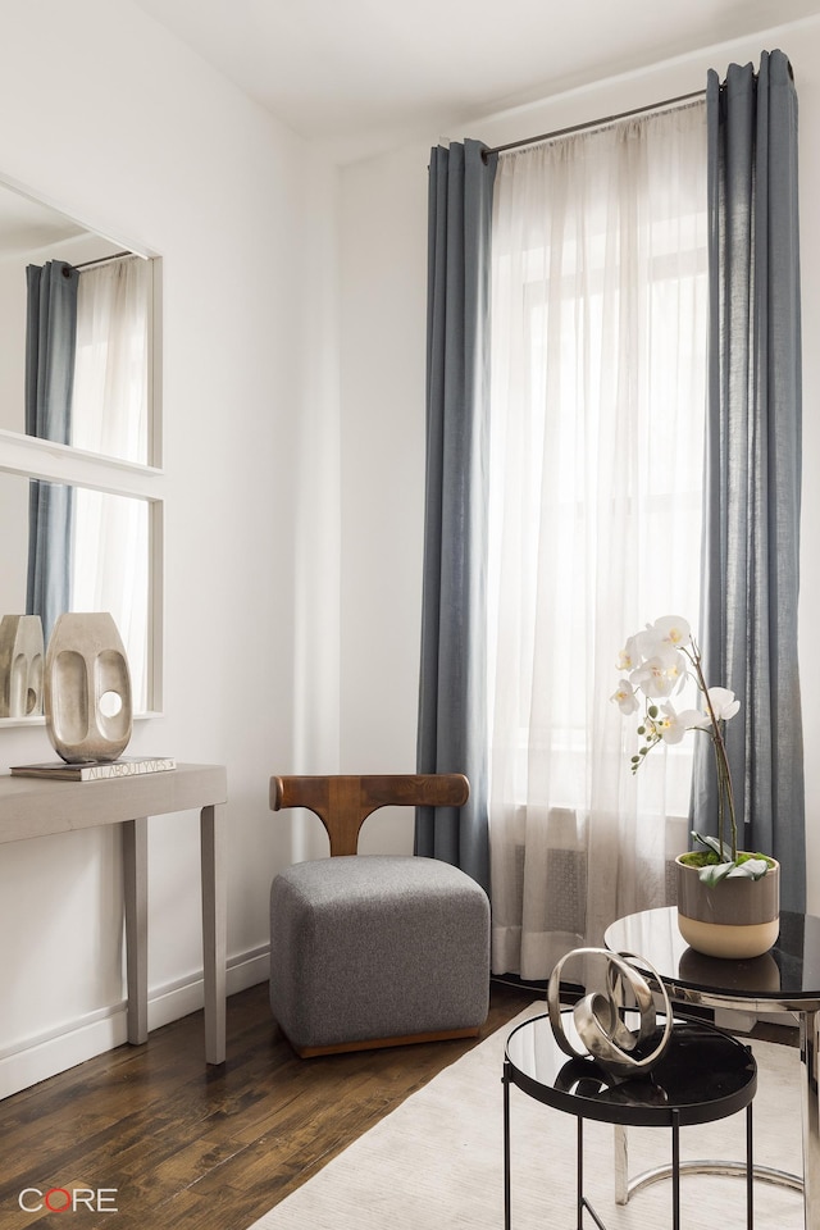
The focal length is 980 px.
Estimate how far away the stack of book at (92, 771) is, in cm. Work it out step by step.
Endpoints: (10, 775), (175, 763)
Real span ≈ 36.7 cm
Span in pixels = √((175 - 10)² + (775 - 763)²) = 165 px
Distance from the camera = focal length · real span / span in pixels = 980 · 36.7 / 165 = 218.0 cm
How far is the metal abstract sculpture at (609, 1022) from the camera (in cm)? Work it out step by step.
Endpoints: (610, 950), (611, 1074)
Real span ≈ 18.5 cm
Span in pixels = √((611 - 610)² + (1074 - 950)²) = 124 px
Distance from the camera = focal length · real span / span in pixels = 980 · 18.5 / 124 = 146.2 cm
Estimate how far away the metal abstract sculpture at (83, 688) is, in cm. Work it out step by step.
Endpoints: (89, 612), (88, 763)
Real span ≈ 35.0 cm
Span in pixels = √((89 - 88)² + (763 - 612)²) = 151 px
Distance from the camera = focal length · real span / span in pixels = 980 · 35.0 / 151 = 227.2 cm
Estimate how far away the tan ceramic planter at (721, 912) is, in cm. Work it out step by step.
Endpoints: (699, 852), (700, 954)
Real span ≈ 17.1 cm
Span in pixels = √((700 - 699)² + (954 - 852)²) = 102 px
Distance from the camera = focal length · real span / span in pixels = 980 · 17.1 / 102 = 164.3 cm
